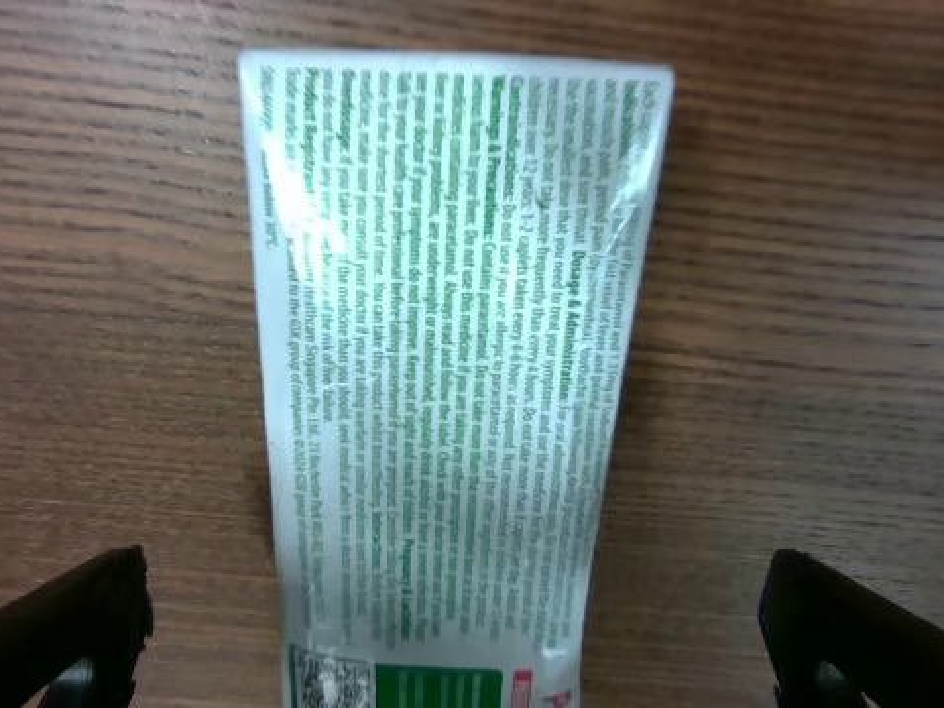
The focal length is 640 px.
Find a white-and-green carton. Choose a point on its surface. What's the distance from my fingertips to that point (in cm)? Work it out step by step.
Where the fingertips would meet: at (454, 581), depth ≈ 9.5 cm
White-and-green carton: at (449, 354), depth ≈ 8.4 cm
Ahead = object depth - fingertip depth = 8.4 - 9.5 = -1.1 cm
Right of the fingertips ≈ -0.1 cm
Down from the fingertips ≈ -3.4 cm
Straight-line distance = √(ahead² + right² + down²) = √((-1.1)² + (-0.1)² + (-3.4)²) = 3.6 cm
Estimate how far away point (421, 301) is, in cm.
8.2
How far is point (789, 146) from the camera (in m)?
0.100
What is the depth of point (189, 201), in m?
0.108
